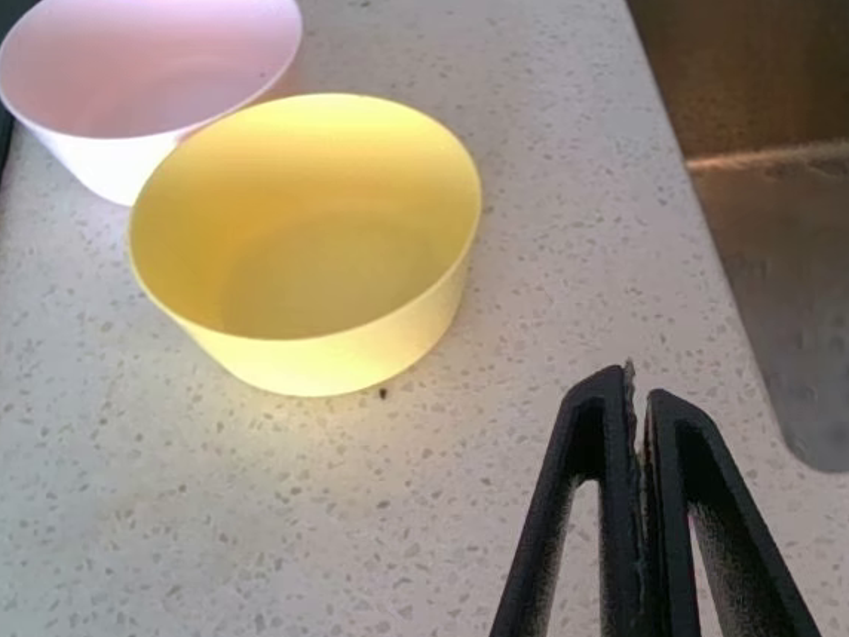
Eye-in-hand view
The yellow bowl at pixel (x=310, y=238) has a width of 114 mm.
